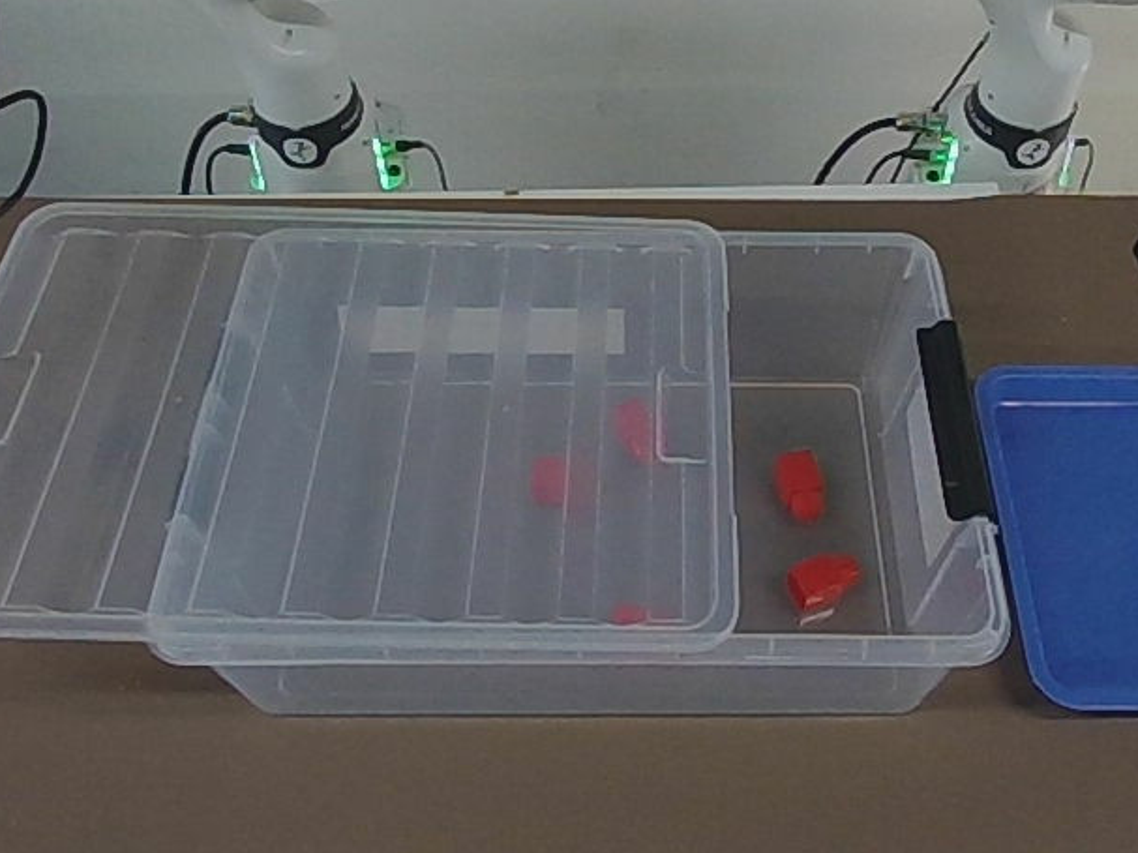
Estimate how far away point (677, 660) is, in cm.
76.0
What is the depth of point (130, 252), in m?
0.929
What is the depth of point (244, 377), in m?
0.881
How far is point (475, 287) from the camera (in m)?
0.933
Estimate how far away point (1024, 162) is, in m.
1.323
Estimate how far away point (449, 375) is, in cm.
87.9
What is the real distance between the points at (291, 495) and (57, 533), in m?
0.155
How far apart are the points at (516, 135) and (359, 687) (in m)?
1.254
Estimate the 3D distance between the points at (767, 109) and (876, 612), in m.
1.198
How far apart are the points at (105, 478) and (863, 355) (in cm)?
67.3
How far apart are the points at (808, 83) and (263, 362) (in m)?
1.271
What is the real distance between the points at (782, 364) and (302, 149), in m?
0.598
